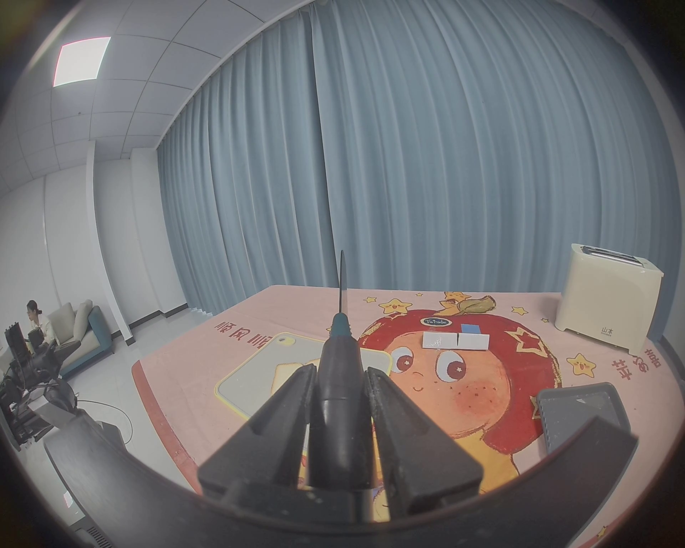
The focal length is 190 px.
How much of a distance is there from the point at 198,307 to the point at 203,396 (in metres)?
2.897

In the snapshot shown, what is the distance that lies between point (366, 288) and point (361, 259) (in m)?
0.177

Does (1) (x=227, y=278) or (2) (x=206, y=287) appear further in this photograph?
(2) (x=206, y=287)

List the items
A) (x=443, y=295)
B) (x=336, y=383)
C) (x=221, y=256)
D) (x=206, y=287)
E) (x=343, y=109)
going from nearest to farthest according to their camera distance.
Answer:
(x=336, y=383) < (x=443, y=295) < (x=343, y=109) < (x=221, y=256) < (x=206, y=287)

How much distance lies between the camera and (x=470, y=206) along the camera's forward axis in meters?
0.754

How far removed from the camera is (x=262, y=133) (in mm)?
1036

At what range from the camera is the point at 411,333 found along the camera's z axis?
0.346 meters

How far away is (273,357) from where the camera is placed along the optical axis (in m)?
0.319

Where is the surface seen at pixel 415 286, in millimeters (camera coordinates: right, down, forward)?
(410, 71, 994)

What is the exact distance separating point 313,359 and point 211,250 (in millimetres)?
1969

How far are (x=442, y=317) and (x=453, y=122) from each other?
92.2 cm

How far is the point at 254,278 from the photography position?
1.535 m

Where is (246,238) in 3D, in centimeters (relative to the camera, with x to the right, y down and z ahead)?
(-80.0, -29.3, 142.9)

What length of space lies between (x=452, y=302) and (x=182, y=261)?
312.3cm

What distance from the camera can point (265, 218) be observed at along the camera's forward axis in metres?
1.312

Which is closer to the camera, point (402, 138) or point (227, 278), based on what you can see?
point (402, 138)

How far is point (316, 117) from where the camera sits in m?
0.898

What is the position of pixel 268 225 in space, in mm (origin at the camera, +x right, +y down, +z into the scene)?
(-560, -369, 1326)

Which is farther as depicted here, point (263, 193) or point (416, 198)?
point (263, 193)

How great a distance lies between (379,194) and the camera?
3.096 ft

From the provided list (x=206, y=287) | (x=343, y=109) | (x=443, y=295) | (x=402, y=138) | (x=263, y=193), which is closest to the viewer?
(x=443, y=295)

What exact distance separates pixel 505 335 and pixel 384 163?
37.49 inches

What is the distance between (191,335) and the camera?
41.7 centimetres
